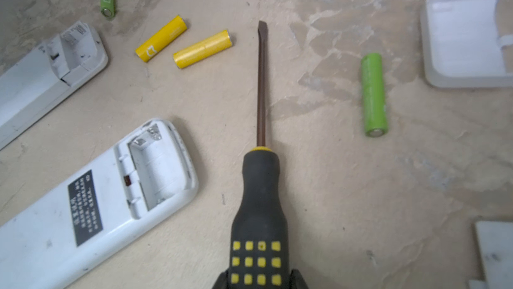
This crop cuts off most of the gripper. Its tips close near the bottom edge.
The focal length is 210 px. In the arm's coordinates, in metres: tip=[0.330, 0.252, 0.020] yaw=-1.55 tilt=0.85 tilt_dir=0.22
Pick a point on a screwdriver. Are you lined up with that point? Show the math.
Screwdriver: pixel (260, 193)
Where the gripper would land if lowered straight down: (257, 287)
Offset right in the image ≈ 0.005 m
Offset up in the image ≈ 0.036 m
Image right, in the arm's axes = (cos(yaw), sin(yaw)) = (cos(-1.55), sin(-1.55)) = (0.021, -1.000)
Image up, in the arm's axes = (-sin(yaw), cos(yaw)) = (1.000, 0.021)
Move = offset right × image right + offset up × image up = 0.005 × (0.021, -1.000) + 0.036 × (1.000, 0.021) = (0.036, -0.004) m
New position = tip + move = (0.330, 0.252) + (0.036, -0.004) = (0.366, 0.248) m
Length of the move = √(0.036² + (-0.004)²) = 0.036 m
Lined up (within 0.02 m)? 0.036 ≥ 0.02, so no
